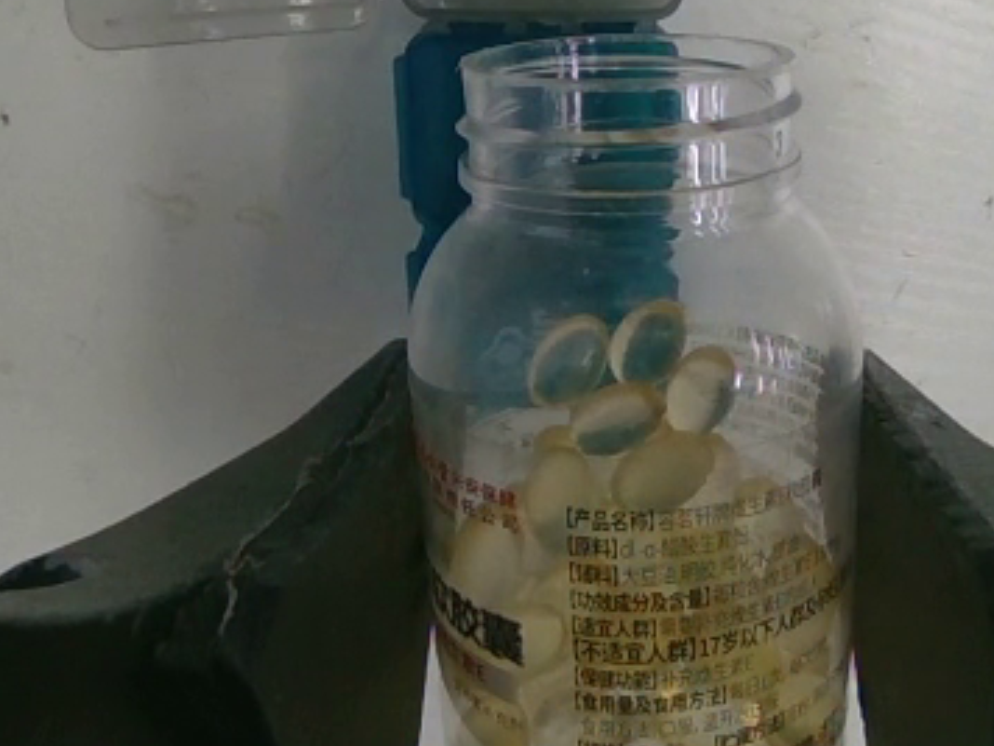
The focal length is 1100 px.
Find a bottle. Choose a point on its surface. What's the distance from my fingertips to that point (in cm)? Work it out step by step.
Where the fingertips would meet: pixel (647, 367), depth: about 14.9 cm
Bottle: pixel (635, 347), depth: about 10.1 cm
Forward = object depth - fingertip depth = 10.1 - 14.9 = -4.8 cm
Right of the fingertips: about -0.1 cm
Down from the fingertips: about -0.8 cm
Distance = sqrt(forward^2 + right^2 + down^2) = sqrt((-4.8)^2 + (-0.1)^2 + (-0.8)^2) = 4.9 cm
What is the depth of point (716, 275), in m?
0.10
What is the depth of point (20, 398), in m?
0.18
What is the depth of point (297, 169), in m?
0.18
